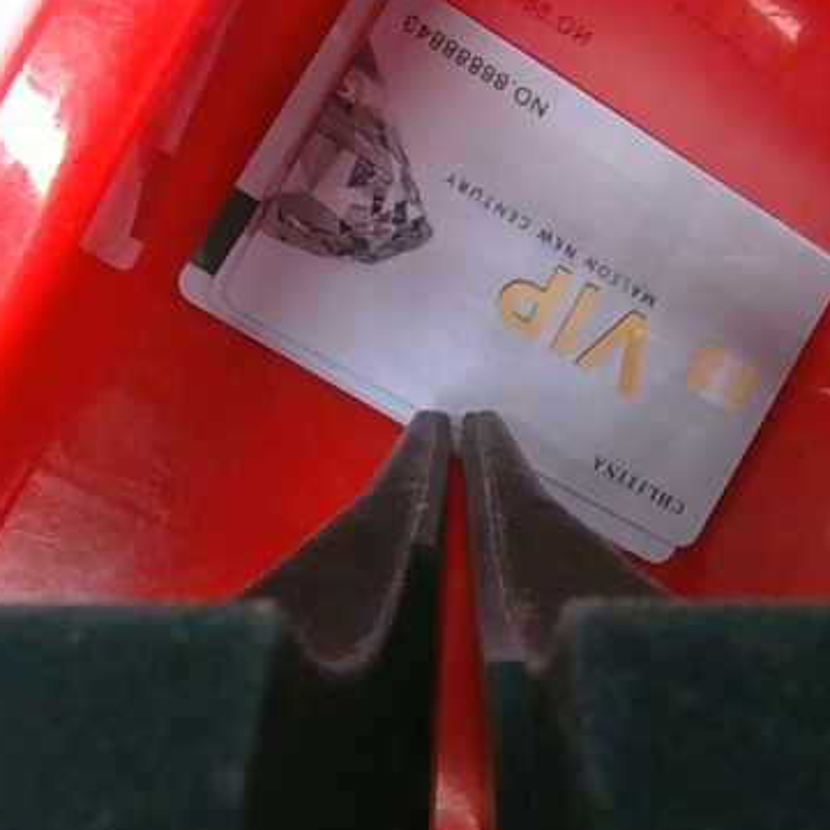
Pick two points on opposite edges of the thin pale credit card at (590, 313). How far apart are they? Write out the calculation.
True size ≈ 9.3 cm
Opposite edges: (274, 125), (763, 416)
Apparent size = √((763 - 274)² + (416 - 125)²) = 569 px
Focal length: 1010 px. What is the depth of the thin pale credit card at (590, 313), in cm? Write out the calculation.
Distance = focal length · true size / apparent size = 1010 · 9.3 / 569 = 16.5 cm
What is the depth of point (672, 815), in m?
0.03
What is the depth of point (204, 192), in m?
0.15
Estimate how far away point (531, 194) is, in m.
0.16
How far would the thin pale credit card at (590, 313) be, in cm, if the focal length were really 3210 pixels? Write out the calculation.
Distance = focal length · true size / apparent size = 3210 · 9.3 / 569 = 52.5 cm
